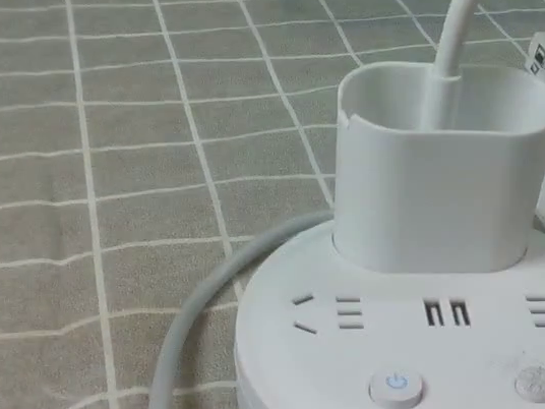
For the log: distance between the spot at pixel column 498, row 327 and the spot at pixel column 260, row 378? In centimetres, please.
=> Looks like 7.6 centimetres.
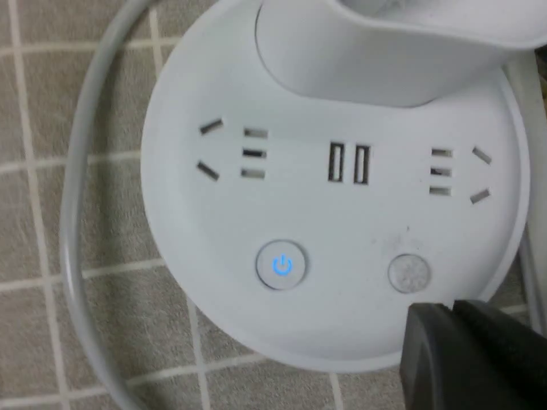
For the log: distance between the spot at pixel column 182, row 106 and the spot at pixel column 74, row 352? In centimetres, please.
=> Looks like 9.5 centimetres.
